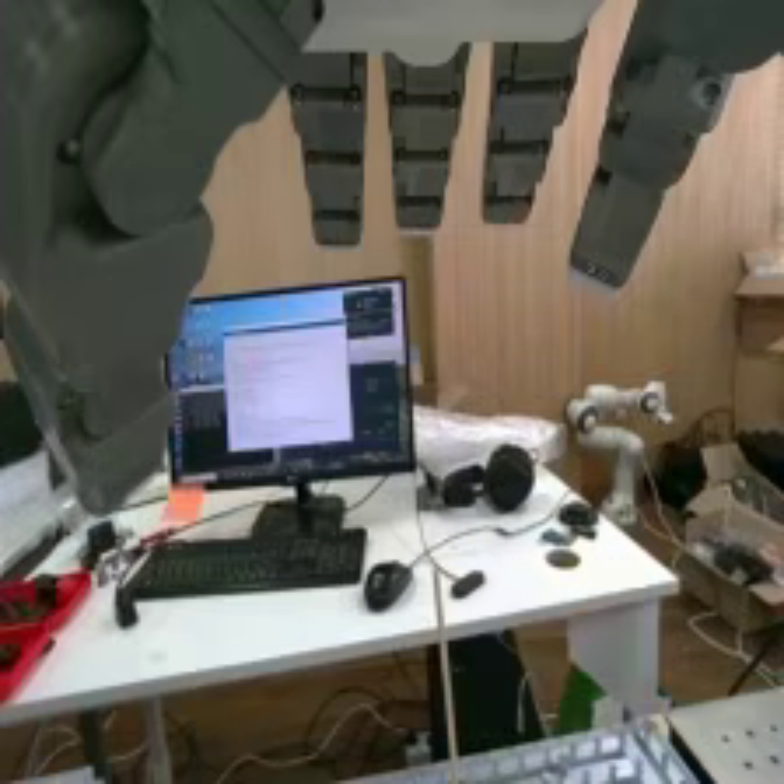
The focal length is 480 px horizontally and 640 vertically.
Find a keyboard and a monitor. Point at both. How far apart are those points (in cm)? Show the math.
Keyboard: pixel (215, 568), depth ≈ 91.3 cm
Monitor: pixel (299, 386), depth ≈ 105.9 cm
Offset in the image plane ≈ 29.4 cm
Depth offset = 105.9 − 91.3 = 14.6 cm
Straight-line distance = √(offset in the image plane² + depth offset²) = √(29.4² + 14.6²) = 32.8 cm
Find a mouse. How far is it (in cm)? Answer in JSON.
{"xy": [386, 582], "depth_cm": 79.6}
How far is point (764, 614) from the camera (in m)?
1.84
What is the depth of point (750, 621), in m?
1.85
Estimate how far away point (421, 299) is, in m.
2.75
